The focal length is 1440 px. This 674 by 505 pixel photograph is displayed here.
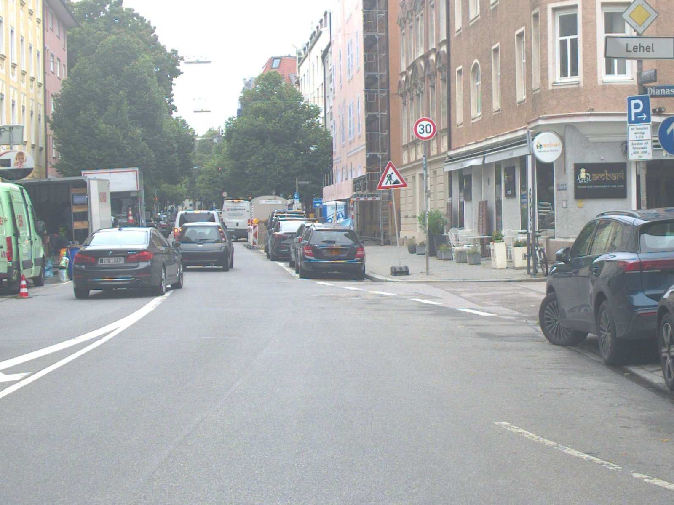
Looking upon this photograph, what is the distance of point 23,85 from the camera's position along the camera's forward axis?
73.4 meters

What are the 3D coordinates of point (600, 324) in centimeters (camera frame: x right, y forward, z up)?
(297, 1629, -81)

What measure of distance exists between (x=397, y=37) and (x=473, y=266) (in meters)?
36.3

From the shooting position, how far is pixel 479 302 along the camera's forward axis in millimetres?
27037

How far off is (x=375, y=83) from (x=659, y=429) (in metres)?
64.5

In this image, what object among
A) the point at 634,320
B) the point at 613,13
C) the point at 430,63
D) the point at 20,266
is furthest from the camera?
the point at 430,63

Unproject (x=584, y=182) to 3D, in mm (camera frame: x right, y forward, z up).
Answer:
(6351, 37165, 1786)

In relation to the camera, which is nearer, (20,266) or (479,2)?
(20,266)

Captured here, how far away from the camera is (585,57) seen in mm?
37297

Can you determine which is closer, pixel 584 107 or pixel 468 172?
pixel 584 107

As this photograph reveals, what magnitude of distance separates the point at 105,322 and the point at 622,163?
1857cm

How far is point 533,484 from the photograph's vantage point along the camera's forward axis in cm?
854

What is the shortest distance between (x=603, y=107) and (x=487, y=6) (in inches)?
586

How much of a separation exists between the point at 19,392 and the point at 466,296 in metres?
16.5

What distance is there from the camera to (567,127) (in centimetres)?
3748

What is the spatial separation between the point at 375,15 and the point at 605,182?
38259mm

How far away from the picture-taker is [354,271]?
38074 mm

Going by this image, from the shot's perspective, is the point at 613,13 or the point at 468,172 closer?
the point at 613,13

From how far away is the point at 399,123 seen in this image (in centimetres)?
7674

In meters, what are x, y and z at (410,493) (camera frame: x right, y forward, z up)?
(0.43, 8.29, -1.37)

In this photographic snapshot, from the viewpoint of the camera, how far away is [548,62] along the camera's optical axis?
3864 cm

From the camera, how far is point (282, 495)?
26.9ft

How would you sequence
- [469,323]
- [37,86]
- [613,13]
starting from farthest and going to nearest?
1. [37,86]
2. [613,13]
3. [469,323]
